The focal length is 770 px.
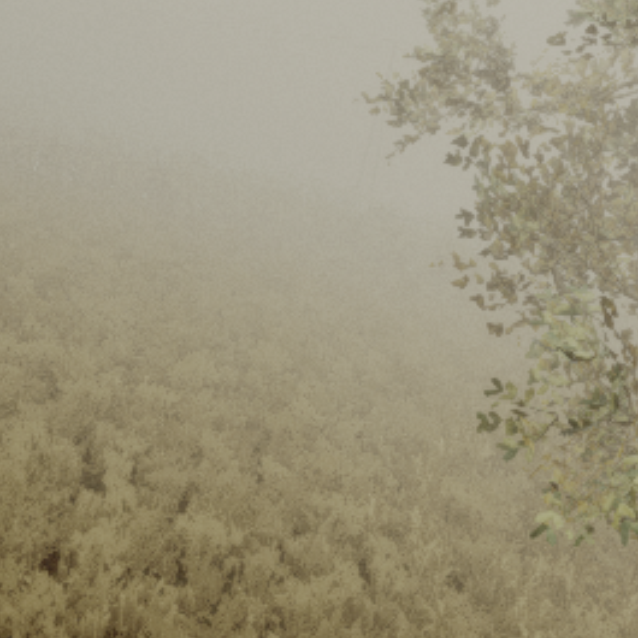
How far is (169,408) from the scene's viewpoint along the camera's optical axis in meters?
11.2

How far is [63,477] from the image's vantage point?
8.45 m

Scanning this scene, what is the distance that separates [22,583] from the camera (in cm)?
693

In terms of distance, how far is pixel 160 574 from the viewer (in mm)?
7740

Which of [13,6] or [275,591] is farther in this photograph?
[13,6]

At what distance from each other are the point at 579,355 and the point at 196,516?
159 inches

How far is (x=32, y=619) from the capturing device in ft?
21.4

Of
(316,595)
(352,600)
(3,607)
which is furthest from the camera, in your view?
(352,600)

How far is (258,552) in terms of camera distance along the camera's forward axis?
8.26m

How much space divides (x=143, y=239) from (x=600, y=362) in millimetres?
17645

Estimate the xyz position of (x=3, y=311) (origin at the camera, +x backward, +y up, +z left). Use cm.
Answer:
(-1214, 18, 503)

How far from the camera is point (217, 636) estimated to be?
22.4ft

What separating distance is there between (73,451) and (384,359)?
25.2 ft

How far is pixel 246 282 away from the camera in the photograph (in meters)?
18.6

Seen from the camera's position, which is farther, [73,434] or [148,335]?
[148,335]

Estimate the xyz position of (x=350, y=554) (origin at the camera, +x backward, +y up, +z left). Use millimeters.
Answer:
(-8433, -2274, -279)

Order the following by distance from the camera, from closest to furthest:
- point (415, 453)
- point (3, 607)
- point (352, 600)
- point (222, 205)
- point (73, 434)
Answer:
1. point (3, 607)
2. point (352, 600)
3. point (73, 434)
4. point (415, 453)
5. point (222, 205)

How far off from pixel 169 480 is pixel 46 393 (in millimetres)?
2759

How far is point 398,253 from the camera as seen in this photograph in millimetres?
29968

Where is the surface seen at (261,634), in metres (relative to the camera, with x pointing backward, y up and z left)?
(-7.30, -2.62, 0.53)

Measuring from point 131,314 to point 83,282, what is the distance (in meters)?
1.66

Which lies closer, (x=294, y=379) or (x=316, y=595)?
(x=316, y=595)
